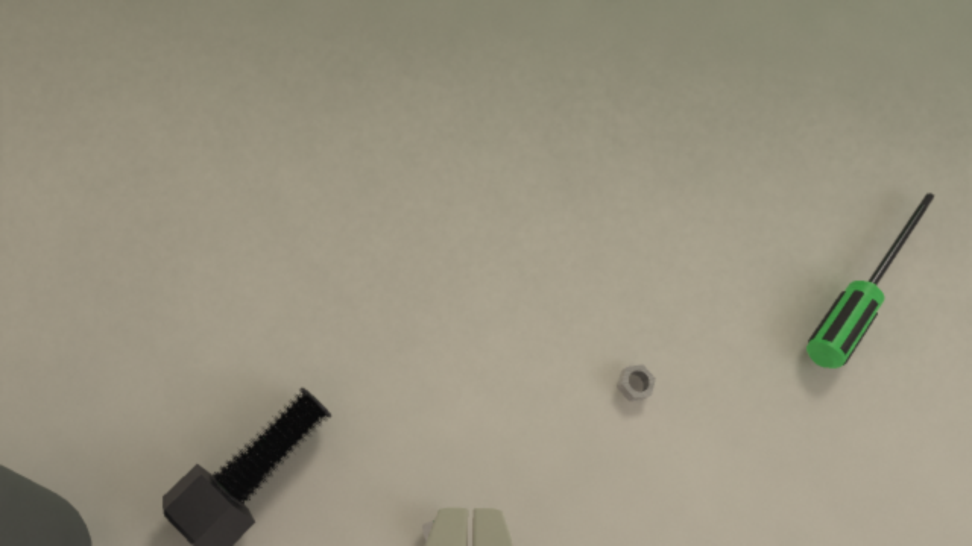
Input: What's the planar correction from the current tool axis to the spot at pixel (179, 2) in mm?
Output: Left: 146mm, up: 89mm
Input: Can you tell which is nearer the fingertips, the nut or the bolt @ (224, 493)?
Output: The bolt
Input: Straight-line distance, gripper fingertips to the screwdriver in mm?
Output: 230mm
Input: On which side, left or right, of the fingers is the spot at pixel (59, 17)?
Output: Left
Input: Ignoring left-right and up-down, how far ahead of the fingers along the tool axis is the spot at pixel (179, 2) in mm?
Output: 250mm
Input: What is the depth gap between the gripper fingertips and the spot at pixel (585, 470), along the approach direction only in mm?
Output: 111mm
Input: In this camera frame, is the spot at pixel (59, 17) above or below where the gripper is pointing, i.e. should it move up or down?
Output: Up
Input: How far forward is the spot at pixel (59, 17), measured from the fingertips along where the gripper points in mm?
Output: 234mm
